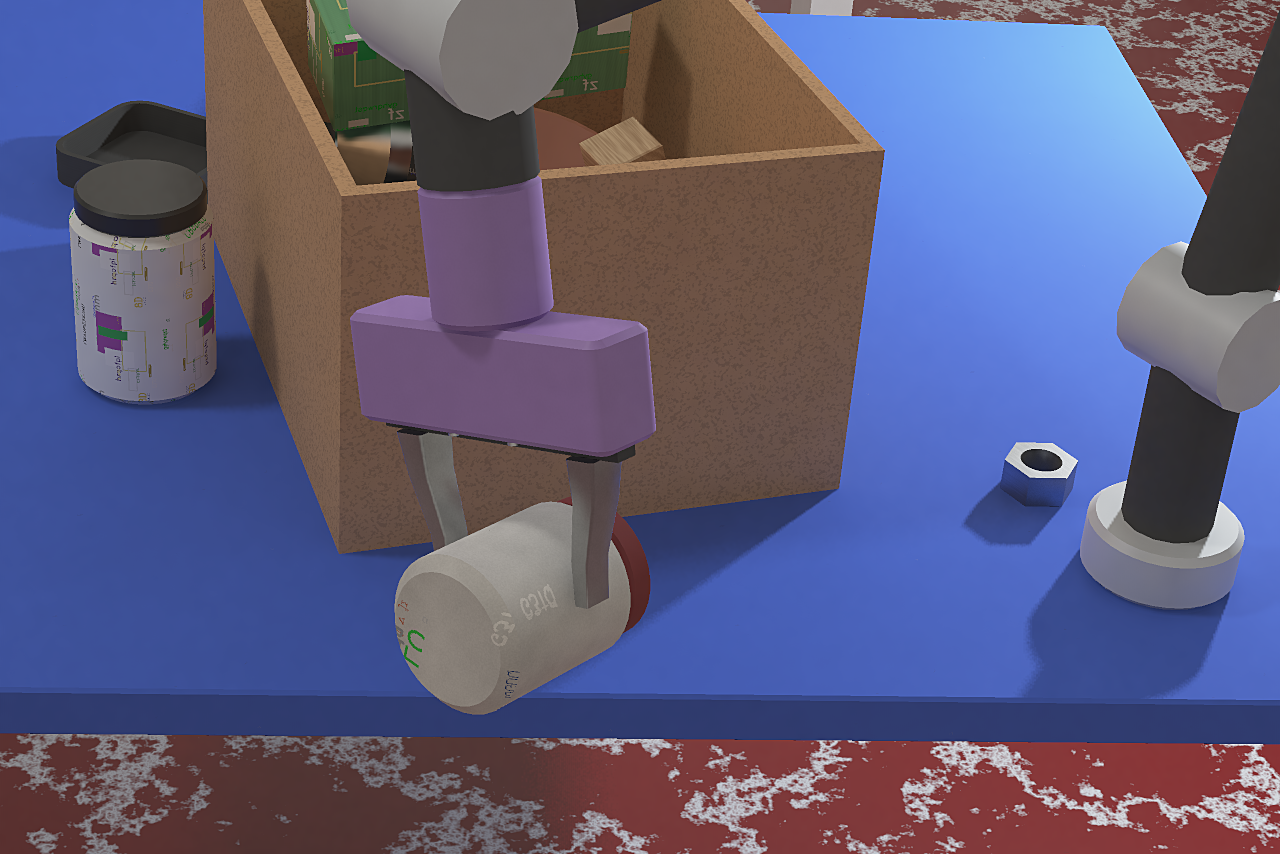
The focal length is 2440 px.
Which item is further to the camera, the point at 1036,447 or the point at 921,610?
the point at 1036,447

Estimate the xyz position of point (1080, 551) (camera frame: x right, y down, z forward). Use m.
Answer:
(0.251, 0.071, 1.387)

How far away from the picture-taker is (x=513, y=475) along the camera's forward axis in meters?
1.354

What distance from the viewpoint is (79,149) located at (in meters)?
1.720

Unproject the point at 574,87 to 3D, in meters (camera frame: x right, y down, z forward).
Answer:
(-0.042, -0.217, 1.559)

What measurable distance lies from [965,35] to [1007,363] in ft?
1.806

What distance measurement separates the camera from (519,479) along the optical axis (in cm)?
135.7

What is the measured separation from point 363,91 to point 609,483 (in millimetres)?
557

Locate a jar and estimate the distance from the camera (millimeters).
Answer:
(143, 281), 1410 millimeters

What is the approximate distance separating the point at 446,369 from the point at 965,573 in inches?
17.31

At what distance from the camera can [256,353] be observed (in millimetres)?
1521

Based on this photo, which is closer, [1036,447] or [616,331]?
[616,331]

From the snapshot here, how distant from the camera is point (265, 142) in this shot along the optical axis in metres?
1.416

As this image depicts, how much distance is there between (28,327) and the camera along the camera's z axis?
1528 millimetres

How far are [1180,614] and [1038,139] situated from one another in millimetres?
618

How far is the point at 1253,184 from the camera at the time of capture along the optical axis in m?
1.251

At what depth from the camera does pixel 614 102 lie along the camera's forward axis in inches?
66.97

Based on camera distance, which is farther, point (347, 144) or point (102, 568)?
point (347, 144)
